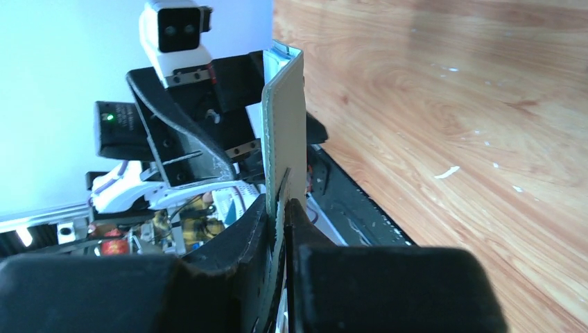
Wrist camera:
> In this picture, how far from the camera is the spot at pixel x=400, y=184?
391 millimeters
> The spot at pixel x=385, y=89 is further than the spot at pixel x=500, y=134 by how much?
127 millimeters
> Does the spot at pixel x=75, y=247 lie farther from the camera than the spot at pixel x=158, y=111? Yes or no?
Yes
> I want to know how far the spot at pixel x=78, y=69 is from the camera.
651 millimeters
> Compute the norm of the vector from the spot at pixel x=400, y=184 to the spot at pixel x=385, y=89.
126 millimeters
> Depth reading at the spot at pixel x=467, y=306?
30 millimeters
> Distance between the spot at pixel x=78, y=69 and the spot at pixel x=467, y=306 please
822 millimeters
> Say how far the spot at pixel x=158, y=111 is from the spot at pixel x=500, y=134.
289 millimeters
